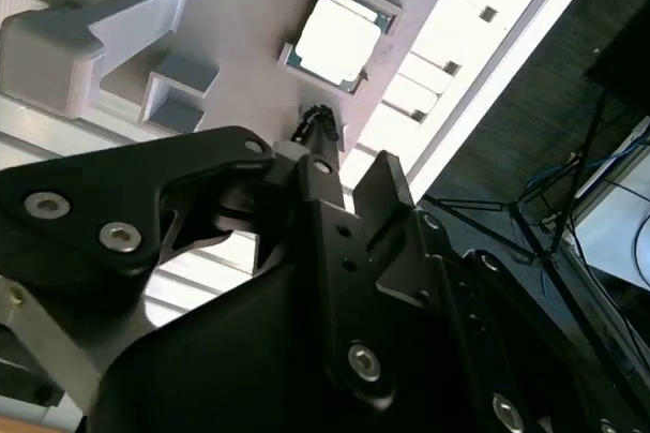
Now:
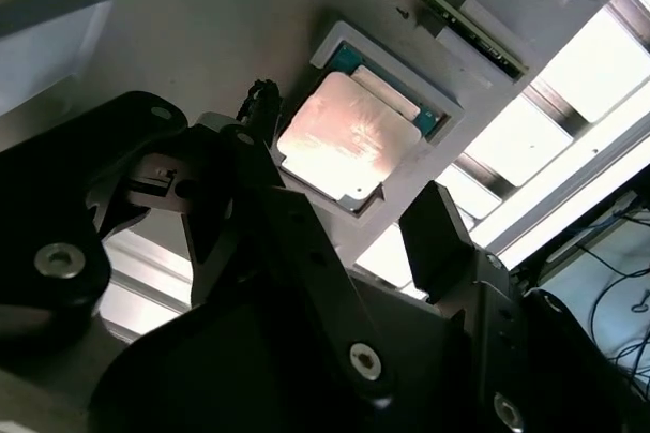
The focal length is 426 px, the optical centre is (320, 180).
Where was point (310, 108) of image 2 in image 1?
[311, 23]
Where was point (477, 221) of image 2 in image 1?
[438, 95]
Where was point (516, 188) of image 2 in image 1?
[459, 66]
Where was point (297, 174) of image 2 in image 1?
[310, 69]
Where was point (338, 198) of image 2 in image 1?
[339, 83]
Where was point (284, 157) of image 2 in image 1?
[300, 58]
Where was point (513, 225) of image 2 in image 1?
[464, 94]
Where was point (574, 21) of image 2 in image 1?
out of view
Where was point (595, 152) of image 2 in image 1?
[506, 31]
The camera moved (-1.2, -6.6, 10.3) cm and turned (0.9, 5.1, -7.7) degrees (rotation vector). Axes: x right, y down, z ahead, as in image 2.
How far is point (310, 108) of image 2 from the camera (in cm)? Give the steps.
Same point in image 1: (311, 23)
Lens distortion: small
Without the rotation = (311, 23) rotated by (-0.9, -5.1, 7.7) degrees = (294, 28)
Parallax in y = 28 − 108 = -80 px
Pixels from centre = 28 − 180 = -152 px
Depth = (focal length × move down − pixels from centre × move ahead) ÷ parallax = (426 × (-6.6) − (-152) × 10.3) ÷ (-80) = (-2811.6 − (-1565.6)) ÷ (-80) = -1246 ÷ (-80) = 15.6 cm
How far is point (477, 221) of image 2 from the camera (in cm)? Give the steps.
Same point in image 1: (438, 95)
Lens distortion: small
Without the rotation = (438, 95) rotated by (-0.9, -5.1, 7.7) degrees = (407, 117)
Parallax in y = 117 − 221 = -104 px
Pixels from centre = 117 − 180 = -63 px
Depth = (focal length × move down − pixels from centre × move ahead) ÷ parallax = (426 × (-6.6) − (-63) × 10.3) ÷ (-104) = (-2811.6 − (-648.9)) ÷ (-104) = -2162.7 ÷ (-104) = 20.8 cm
